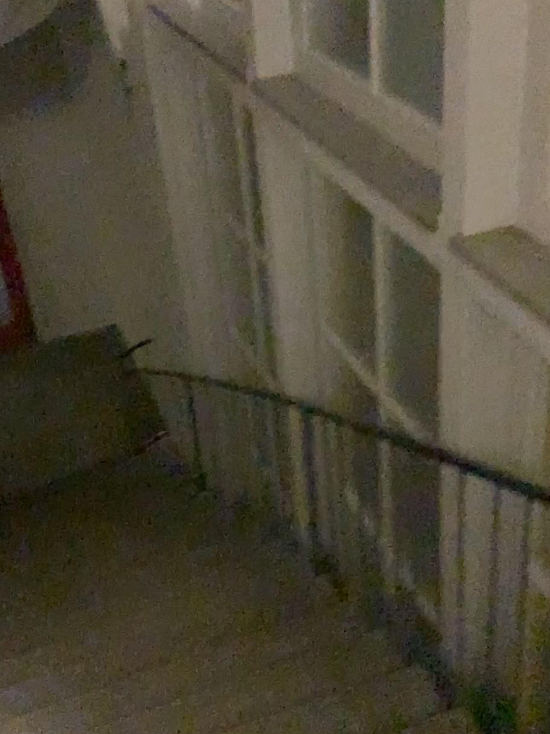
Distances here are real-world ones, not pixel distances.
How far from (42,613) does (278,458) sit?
1309mm

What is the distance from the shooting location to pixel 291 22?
12.4 feet

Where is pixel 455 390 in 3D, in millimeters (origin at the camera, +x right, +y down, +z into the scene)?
(563, 72, 2991)

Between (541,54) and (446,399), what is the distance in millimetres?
1139

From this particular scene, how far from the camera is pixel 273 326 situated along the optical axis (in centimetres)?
463

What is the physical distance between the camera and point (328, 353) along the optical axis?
4.41 metres

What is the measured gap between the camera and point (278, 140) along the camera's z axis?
13.5 feet

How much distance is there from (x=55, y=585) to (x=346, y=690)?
2236 mm

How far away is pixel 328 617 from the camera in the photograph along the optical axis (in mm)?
3785

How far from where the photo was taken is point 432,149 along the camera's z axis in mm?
3014

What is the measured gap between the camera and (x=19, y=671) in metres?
3.91

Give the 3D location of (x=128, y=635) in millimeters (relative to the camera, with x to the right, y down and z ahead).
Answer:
(-601, 1104, 4056)

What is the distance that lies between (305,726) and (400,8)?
2205 mm

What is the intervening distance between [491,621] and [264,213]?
2064 mm

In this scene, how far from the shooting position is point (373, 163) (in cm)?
323

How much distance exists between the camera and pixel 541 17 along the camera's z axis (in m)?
2.25

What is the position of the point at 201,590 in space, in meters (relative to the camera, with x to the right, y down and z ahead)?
(-0.33, 1.00, 4.41)
